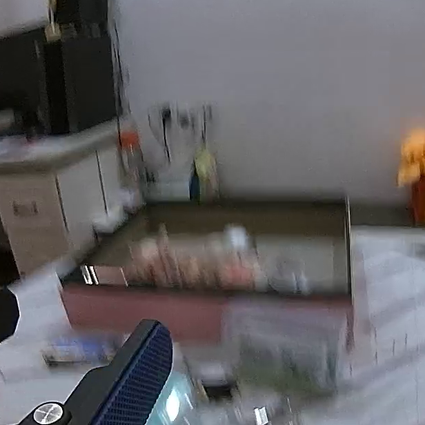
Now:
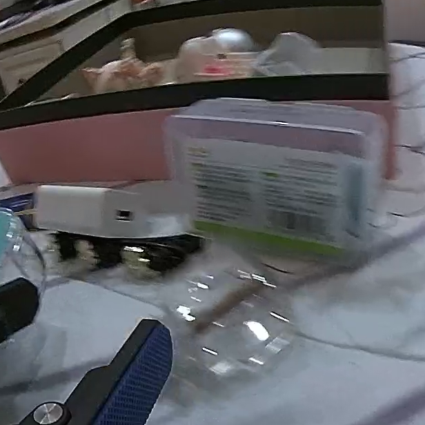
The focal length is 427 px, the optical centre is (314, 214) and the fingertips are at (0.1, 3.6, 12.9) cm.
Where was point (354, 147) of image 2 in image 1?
[331, 335]
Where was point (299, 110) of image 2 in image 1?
[296, 309]
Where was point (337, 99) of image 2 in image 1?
[319, 302]
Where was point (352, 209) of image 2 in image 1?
[330, 367]
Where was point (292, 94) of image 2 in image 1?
[291, 302]
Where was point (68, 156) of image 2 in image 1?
[123, 316]
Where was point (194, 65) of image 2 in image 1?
[219, 265]
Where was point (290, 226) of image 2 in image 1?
[294, 373]
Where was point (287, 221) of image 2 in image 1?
[292, 370]
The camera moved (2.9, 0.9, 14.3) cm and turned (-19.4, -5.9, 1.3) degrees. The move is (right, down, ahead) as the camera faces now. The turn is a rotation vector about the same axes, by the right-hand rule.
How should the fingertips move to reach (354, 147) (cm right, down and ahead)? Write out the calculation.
In image 1: (331, 335)
Lens distortion: too large to triangulate
Estimated depth ≈ 14.6 cm
Right of the camera = (x − centre x) × depth ÷ focal length = (354 − 314) × 14.6 ÷ 427 = 1.4 cm
Down from the camera = (y − centre y) × depth ÷ focal length = (147 − 214) × 14.6 ÷ 427 = -2.3 cm
Offset = (right, down, depth) − fingertips = (1.4, -2.3, 14.6) − (0.1, 3.6, 12.9) = (1.3, -5.9, 1.7) cm
If I closed now, would that point be between the fingertips? no
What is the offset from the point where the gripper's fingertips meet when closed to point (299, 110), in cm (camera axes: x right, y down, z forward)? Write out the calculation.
In image 1: (296, 309)
Lens distortion: too large to triangulate
Estimated depth ≈ 15.9 cm
Right of the camera = (x − centre x) × depth ÷ focal length = (299 − 314) × 15.9 ÷ 427 = -0.6 cm
Down from the camera = (y − centre y) × depth ÷ focal length = (110 − 214) × 15.9 ÷ 427 = -3.9 cm
Offset = (right, down, depth) − fingertips = (-0.6, -3.9, 15.9) − (0.1, 3.6, 12.9) = (-0.7, -7.5, 3.0) cm
If I closed now, would that point be between the fingertips? no
